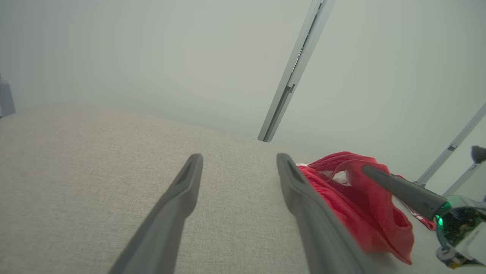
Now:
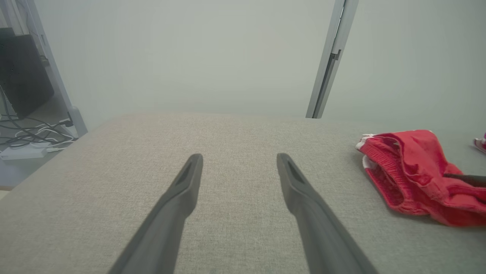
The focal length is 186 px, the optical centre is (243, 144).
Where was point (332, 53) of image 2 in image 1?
[287, 85]
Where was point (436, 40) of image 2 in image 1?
[369, 94]
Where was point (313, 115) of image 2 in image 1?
[264, 139]
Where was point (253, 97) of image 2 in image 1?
[211, 111]
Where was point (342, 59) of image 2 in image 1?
[295, 93]
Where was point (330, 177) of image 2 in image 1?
[259, 198]
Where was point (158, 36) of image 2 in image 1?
[121, 29]
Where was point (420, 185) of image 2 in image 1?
hidden
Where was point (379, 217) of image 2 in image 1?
[292, 239]
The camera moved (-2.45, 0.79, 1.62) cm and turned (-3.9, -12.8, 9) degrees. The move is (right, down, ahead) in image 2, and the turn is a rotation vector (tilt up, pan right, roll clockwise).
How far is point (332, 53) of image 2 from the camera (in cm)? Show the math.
Same point in image 1: (287, 85)
Lens distortion: small
With the camera's turn undone = (287, 85) rotated by (3.9, 12.8, -9) degrees = (324, 55)
Disparity in x = 324 - 332 = -8 px, too small to triangulate
Depth by eye ~ 65.6 cm
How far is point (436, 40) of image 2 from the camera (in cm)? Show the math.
Same point in image 1: (369, 94)
Lens distortion: too large to triangulate
Depth by eye ~ 60.9 cm
